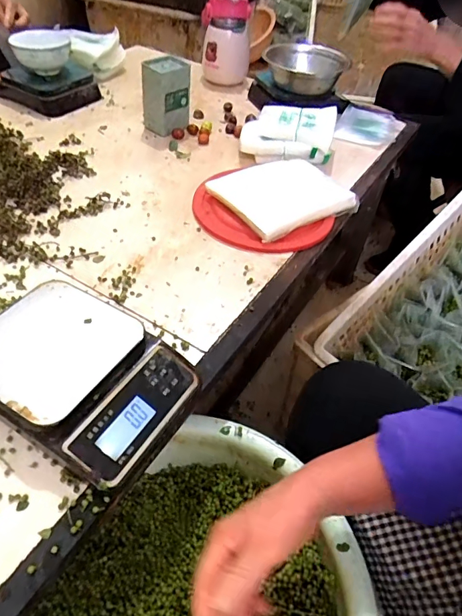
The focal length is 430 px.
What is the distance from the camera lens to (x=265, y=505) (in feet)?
1.178

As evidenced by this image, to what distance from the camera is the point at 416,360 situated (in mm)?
719

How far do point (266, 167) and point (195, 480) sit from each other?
529mm

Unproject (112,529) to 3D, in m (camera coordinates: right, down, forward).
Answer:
(-0.139, 0.260, 0.508)

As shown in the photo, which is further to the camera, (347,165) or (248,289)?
(347,165)

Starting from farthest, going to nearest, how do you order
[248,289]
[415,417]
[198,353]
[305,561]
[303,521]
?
1. [248,289]
2. [198,353]
3. [305,561]
4. [415,417]
5. [303,521]

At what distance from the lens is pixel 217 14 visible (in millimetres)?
1067

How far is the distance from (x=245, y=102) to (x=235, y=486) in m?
0.911

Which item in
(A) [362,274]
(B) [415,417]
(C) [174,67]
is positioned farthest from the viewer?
(A) [362,274]

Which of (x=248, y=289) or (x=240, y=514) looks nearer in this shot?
(x=240, y=514)

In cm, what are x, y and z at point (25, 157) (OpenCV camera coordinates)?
(-37.0, -27.2, 78.0)

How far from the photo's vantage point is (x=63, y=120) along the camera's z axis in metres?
0.917

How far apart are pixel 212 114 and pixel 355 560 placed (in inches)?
35.70

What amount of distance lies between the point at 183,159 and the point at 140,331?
47.9cm

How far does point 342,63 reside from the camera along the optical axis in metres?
0.983

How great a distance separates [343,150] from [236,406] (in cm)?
60.1

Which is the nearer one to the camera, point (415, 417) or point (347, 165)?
point (415, 417)

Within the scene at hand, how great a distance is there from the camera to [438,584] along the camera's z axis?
0.397m

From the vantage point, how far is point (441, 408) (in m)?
0.375

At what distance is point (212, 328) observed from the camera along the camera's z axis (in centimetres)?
53.0

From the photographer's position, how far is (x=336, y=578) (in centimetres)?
42.0

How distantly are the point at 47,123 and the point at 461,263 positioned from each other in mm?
850

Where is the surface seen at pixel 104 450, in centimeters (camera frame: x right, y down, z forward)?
(-11.6, 13.1, 39.8)
